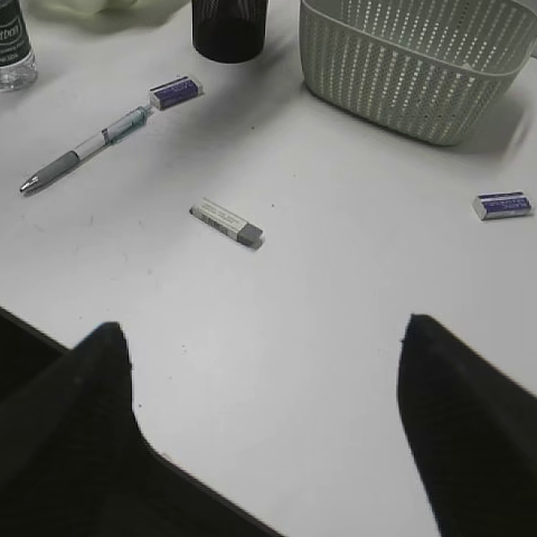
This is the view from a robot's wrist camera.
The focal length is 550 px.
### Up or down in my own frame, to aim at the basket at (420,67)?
Up

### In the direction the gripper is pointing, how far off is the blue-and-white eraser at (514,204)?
13.2 in

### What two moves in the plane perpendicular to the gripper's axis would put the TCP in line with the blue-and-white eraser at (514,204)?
Right: 8.4 in, then down: 3.4 in

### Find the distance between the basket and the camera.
18.0 in

